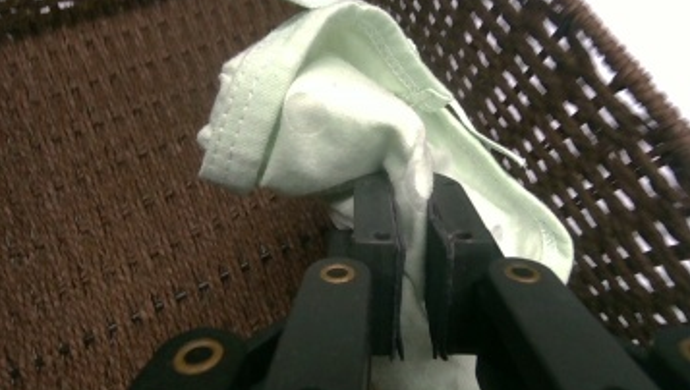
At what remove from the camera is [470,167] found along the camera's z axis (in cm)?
12.6

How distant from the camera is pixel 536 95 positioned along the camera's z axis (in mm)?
163

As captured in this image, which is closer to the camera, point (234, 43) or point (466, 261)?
point (466, 261)

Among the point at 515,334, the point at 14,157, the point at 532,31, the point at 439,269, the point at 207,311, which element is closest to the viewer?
the point at 515,334

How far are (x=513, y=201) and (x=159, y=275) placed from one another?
0.554 feet

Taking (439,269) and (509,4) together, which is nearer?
(439,269)

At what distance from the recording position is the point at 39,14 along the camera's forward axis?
0.249 m

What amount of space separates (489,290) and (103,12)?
0.945 ft

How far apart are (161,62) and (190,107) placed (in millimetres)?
36

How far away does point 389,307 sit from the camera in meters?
0.078

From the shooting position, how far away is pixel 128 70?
248mm

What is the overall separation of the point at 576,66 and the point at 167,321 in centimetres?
20.4

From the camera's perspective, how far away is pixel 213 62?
253 millimetres

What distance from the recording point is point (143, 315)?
0.666 feet

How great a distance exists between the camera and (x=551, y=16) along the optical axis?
142mm

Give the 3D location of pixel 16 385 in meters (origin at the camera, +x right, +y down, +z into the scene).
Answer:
(-0.144, 0.084, 0.191)

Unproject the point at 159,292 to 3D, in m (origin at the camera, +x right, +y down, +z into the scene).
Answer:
(-0.090, 0.047, 0.207)

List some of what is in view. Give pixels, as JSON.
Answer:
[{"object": "stitched hem", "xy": [240, 116]}, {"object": "cloth", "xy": [337, 116]}]
